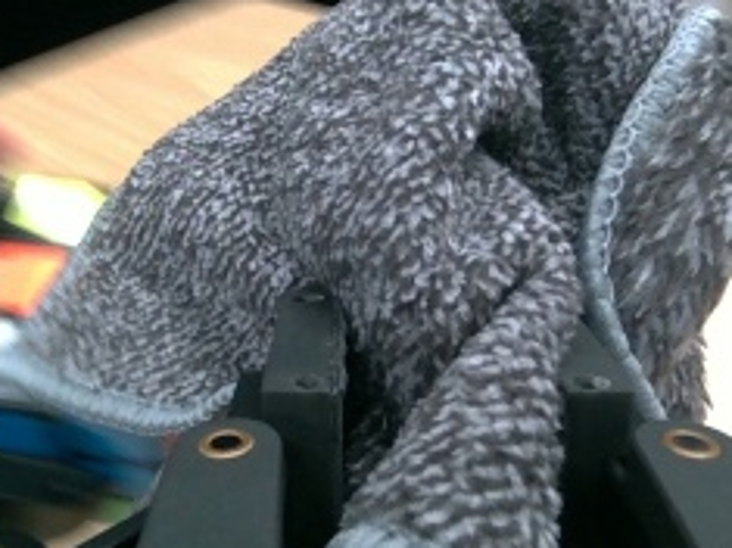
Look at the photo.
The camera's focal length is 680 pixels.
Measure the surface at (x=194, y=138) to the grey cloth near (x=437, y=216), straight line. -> Close to 0.050 m.
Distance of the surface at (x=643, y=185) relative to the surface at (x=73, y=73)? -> Around 0.541 m, point to point.
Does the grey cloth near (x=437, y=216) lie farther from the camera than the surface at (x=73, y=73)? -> no
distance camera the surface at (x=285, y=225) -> It's 0.093 m away.
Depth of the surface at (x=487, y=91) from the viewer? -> The depth is 0.086 m.
